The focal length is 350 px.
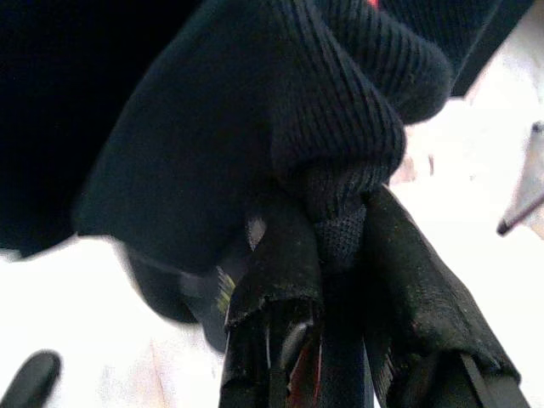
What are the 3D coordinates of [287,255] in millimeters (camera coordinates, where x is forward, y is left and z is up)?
(62, -3, -10)

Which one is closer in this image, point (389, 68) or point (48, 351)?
point (389, 68)

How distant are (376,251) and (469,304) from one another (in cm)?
1.7

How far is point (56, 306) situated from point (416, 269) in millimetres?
765

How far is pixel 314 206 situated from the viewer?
0.231ft

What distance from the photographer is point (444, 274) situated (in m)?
0.060

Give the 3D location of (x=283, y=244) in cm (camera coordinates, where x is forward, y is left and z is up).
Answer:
(6.4, -0.2, -0.8)

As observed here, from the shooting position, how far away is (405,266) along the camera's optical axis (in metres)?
0.061

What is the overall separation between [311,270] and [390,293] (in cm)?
1.4

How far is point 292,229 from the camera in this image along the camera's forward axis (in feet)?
0.217

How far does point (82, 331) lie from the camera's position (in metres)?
0.649

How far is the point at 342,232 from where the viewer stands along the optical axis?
0.230 feet

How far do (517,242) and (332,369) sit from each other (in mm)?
1035

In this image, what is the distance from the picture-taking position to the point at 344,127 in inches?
2.48

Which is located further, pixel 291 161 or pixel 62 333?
pixel 62 333

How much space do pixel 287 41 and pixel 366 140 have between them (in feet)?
0.075

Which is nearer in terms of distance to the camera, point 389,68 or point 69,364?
point 389,68

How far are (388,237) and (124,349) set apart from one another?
2.339 ft

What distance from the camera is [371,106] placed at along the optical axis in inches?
2.38

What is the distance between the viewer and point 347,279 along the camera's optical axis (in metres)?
0.071

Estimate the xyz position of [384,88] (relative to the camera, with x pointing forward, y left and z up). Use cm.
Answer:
(6.6, -2.1, 2.1)
